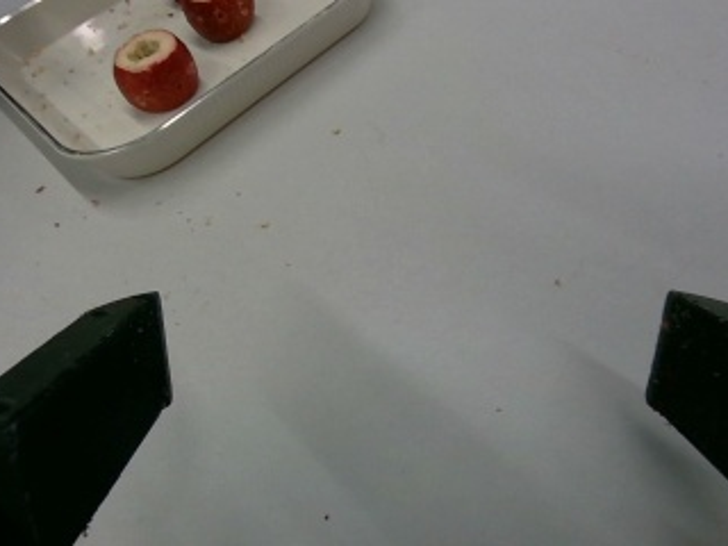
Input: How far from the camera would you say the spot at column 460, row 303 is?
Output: Approx. 0.126 m.
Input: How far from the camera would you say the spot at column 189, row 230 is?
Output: Approx. 0.160 m.
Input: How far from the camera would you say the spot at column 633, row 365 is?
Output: Approx. 0.110 m.
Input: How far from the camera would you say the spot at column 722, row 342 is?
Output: Approx. 0.071 m.
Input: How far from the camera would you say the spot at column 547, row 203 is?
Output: Approx. 0.139 m.
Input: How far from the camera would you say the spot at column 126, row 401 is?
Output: Approx. 0.074 m.
